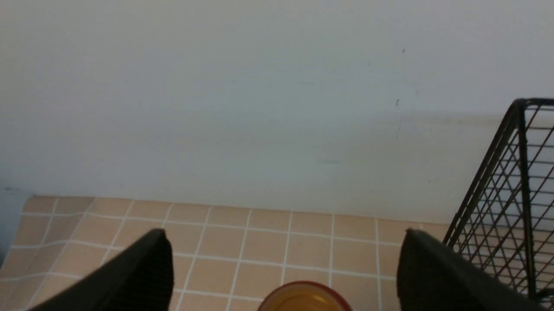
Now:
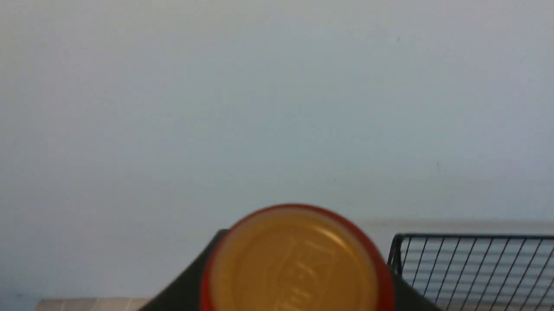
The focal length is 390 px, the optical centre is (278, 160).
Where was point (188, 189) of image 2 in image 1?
[203, 40]
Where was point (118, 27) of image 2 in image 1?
out of view
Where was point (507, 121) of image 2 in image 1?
out of view
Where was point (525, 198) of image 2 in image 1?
out of view
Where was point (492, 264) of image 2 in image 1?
out of view
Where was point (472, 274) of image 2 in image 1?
out of view
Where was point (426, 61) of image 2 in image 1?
out of view
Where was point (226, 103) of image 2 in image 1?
out of view
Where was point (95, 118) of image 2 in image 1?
out of view
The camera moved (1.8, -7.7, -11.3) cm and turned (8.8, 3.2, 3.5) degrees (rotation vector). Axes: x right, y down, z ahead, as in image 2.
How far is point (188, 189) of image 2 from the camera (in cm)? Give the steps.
Match in image 1: (203, 40)
Lens distortion: small
Corrected for the turn = (203, 40) rotated by (-8.8, -3.2, -3.5) degrees = (178, 107)
Shift in y = 107 - 189 = -82 px
Pixels from centre = 107 - 160 = -53 px
Depth = (focal length * move down - pixels from centre * move ahead) / shift = (390 * (-7.7) - (-53) * (-11.3)) / (-82) = (-3003 - 598.9) / (-82) = -3601.9 / (-82) = 43.9 cm
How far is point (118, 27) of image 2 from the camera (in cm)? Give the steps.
Match in image 1: out of view, so can't triangulate
Estimated depth ≈ 33.3 cm
